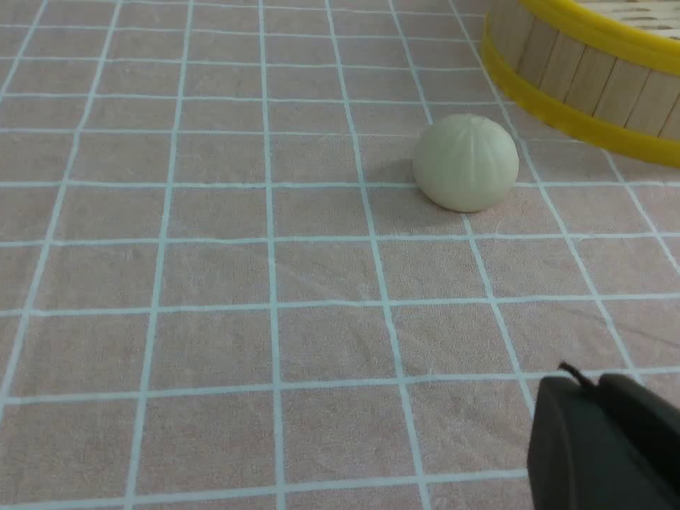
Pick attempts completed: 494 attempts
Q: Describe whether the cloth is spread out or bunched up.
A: The cloth is spread out flat.
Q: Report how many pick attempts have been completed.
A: 494 attempts
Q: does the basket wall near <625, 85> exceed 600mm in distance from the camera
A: No.
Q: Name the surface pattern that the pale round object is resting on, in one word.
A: Grid
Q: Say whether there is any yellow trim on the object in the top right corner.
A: Yes, there is.
